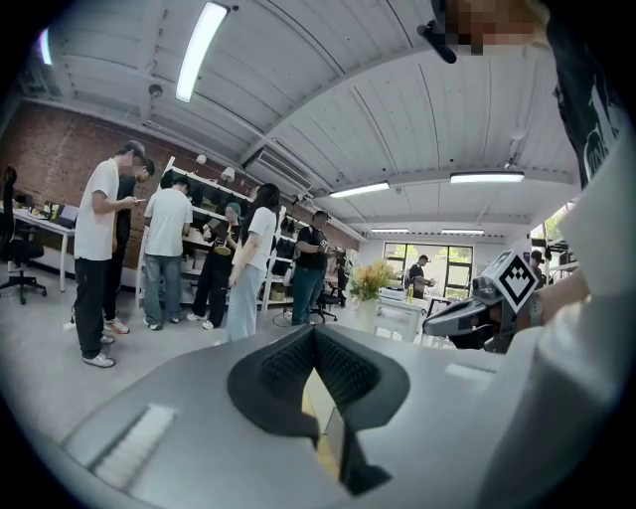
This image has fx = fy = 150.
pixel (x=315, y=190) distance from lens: 3.91 meters.
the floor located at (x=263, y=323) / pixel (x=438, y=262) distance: 6.36 meters.
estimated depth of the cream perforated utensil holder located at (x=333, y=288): Cream perforated utensil holder not found.
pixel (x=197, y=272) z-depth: 1.83 meters.
